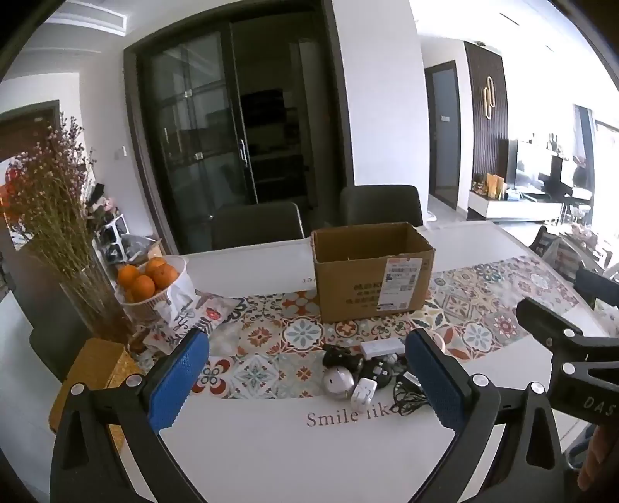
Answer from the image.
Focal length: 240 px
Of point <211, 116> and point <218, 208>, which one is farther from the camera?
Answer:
point <218, 208>
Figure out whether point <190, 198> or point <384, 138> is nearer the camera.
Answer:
point <384, 138>
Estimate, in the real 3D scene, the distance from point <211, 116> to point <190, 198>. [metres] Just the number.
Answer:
0.67
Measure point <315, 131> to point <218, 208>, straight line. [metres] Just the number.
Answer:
0.96
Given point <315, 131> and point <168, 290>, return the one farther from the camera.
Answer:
point <315, 131>
